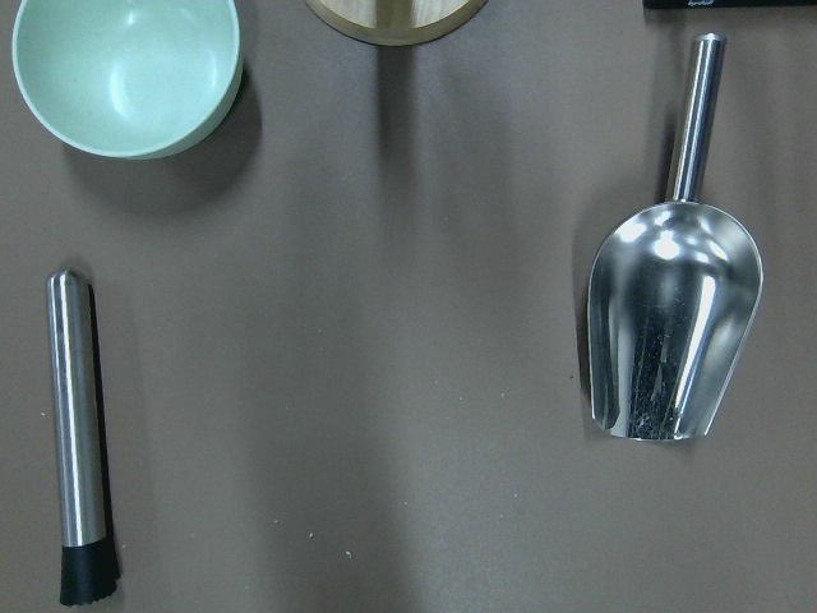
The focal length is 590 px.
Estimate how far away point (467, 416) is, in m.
0.378
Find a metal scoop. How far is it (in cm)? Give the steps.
Pixel: (677, 280)
Edge pixels: (626, 220), (761, 269)
Apparent size = √((761 − 626)² + (269 − 220)²) = 144 px
Real size ≈ 7.9 cm
Distance from the camera = focal length × real size ÷ apparent size = 590 × 7.9 ÷ 144 = 32.4 cm
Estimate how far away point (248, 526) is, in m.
0.382
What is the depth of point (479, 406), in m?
0.378
